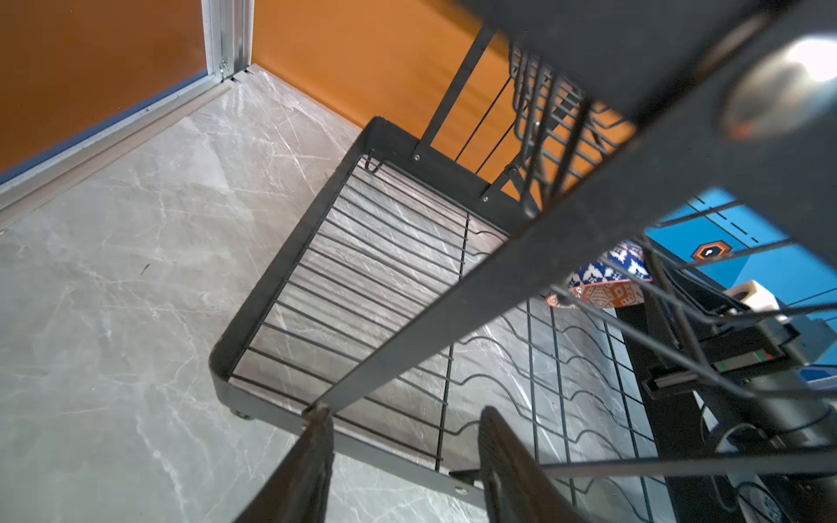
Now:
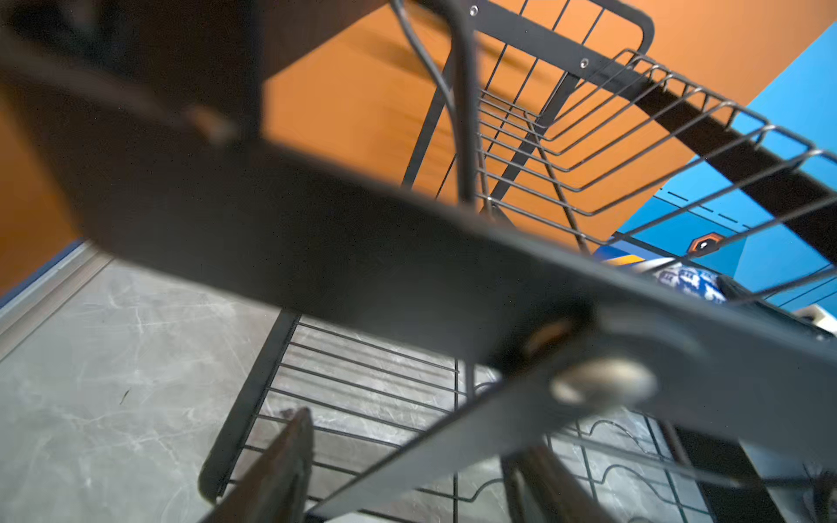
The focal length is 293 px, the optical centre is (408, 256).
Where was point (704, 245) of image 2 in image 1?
[709, 252]
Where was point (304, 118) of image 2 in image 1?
[339, 49]
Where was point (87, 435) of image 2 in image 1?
[109, 293]
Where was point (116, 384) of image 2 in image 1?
[137, 256]
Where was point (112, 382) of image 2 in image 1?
[134, 253]
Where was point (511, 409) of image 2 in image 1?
moved
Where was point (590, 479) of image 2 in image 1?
[563, 434]
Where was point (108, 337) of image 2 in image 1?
[132, 213]
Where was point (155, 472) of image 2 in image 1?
[170, 338]
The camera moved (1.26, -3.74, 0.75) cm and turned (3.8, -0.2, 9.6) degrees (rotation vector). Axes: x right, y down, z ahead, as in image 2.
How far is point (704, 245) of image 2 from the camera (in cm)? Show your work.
Same point in image 1: (709, 252)
Lens distortion: small
Corrected for the turn = (709, 252) rotated by (-3.8, 0.2, -9.6) degrees = (707, 221)
Parallax in y = 221 - 245 = -24 px
Pixels from centre = 221 - 256 = -35 px
Depth = (focal length * move down - pixels from centre * move ahead) / parallax = (293 * (-3.74) - (-35) * 0.75) / (-24) = (-1095.82 - (-26.25)) / (-24) = -1069.57 / (-24) = 44.6 cm
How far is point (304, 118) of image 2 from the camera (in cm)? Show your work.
Same point in image 1: (339, 49)
Lens distortion: small, but non-square pixels can throw off triangulation
Depth by eye ~ 39.1 cm
